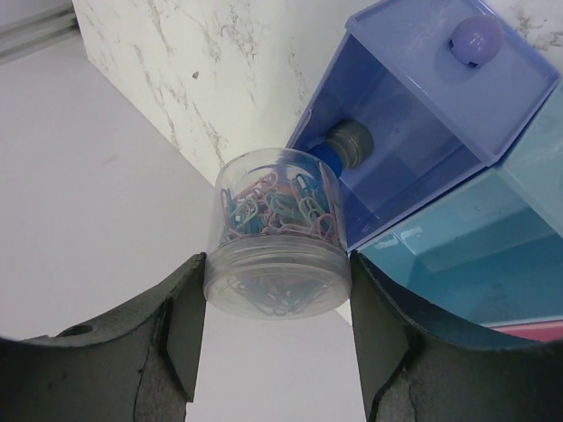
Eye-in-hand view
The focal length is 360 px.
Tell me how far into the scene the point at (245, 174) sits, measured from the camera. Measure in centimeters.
Somewhere near 14.9cm.

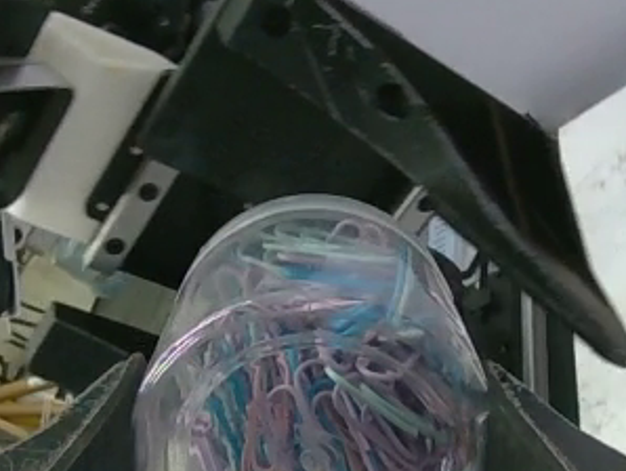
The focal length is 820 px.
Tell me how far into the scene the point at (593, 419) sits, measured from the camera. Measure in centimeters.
Somewhere near 57.9cm.

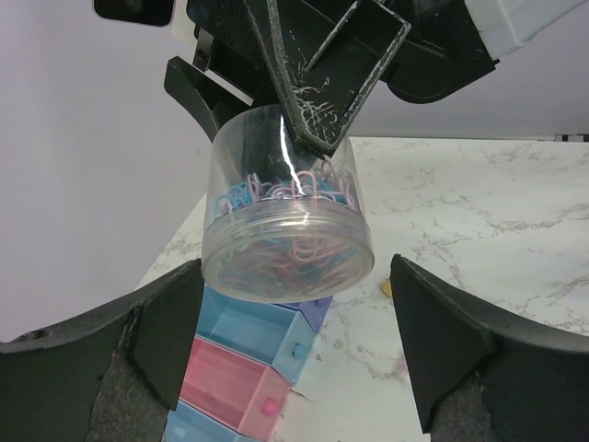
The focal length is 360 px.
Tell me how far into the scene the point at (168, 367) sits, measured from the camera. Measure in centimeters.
Somewhere near 11.0cm.

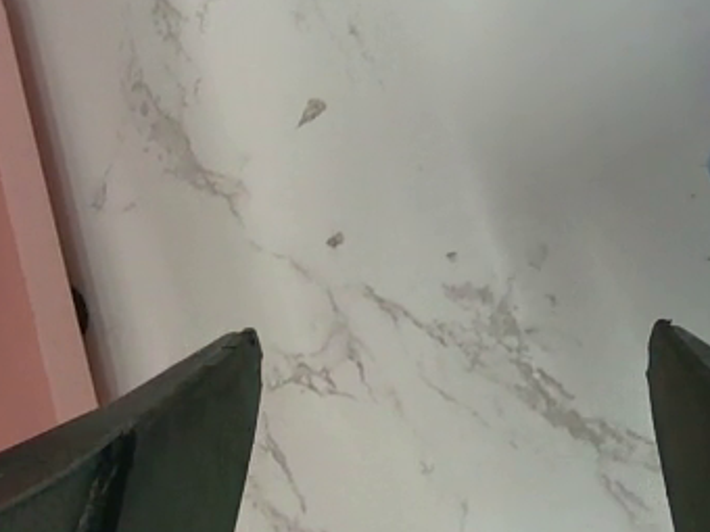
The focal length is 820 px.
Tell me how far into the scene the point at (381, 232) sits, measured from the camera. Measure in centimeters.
Somewhere near 23.1cm.

